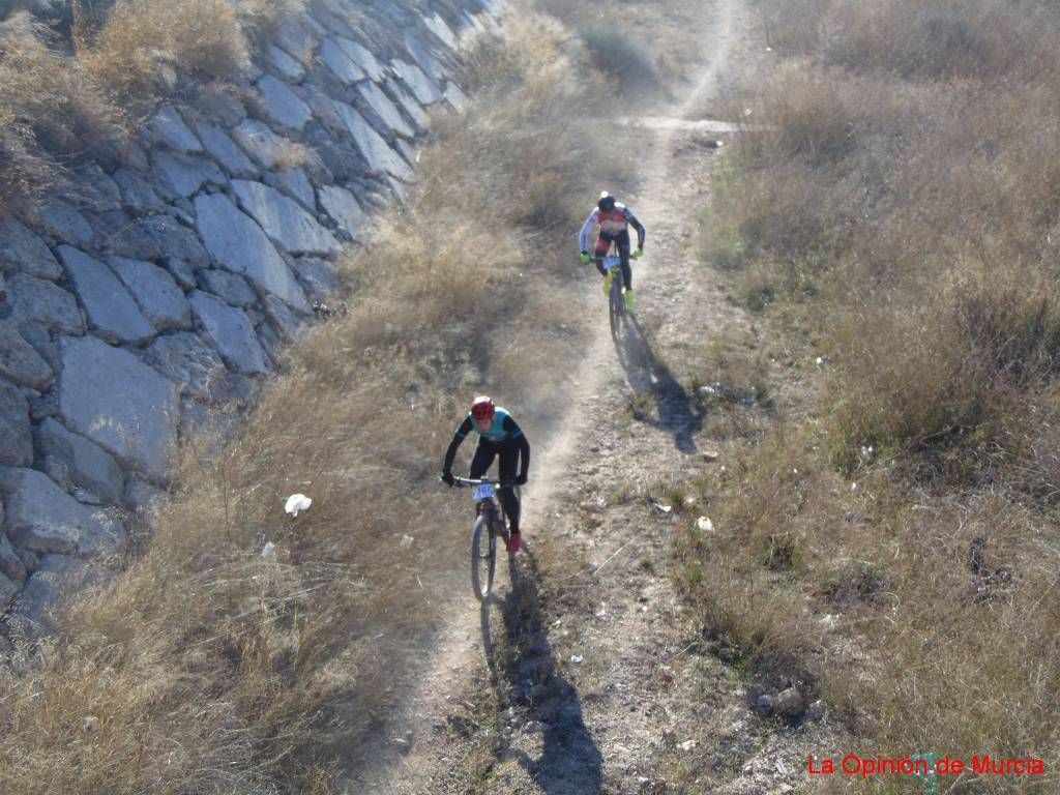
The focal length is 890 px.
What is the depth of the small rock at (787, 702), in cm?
522.3
